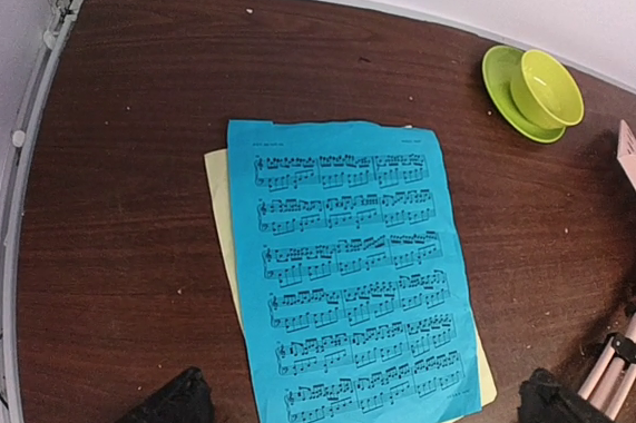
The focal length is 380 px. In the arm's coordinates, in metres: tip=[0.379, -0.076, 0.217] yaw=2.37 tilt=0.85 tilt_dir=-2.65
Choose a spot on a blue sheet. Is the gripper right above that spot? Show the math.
Blue sheet: pixel (356, 312)
Going straight down, the gripper lands at: (280, 357)
Gap right in the image ≈ 0.063 m
Gap up in the image ≈ 0.040 m
Image right, in the arm's axes = (cos(yaw), sin(yaw)) = (cos(2.37), sin(2.37)) = (-0.717, 0.697)
Image up, in the arm's axes = (-sin(yaw), cos(yaw)) = (-0.697, -0.717)
Move = gap right * image right + gap up * image up = 0.063 * (-0.717, 0.697) + 0.040 * (-0.697, -0.717) = (-0.073, 0.015) m
Goal = tip + move = (0.379, -0.076) + (-0.073, 0.015) = (0.306, -0.061) m
Distance to move = sqrt((-0.073)^2 + 0.015^2) = 0.075 m
Lined up (within 0.02 m)? 0.075 >= 0.02, so no
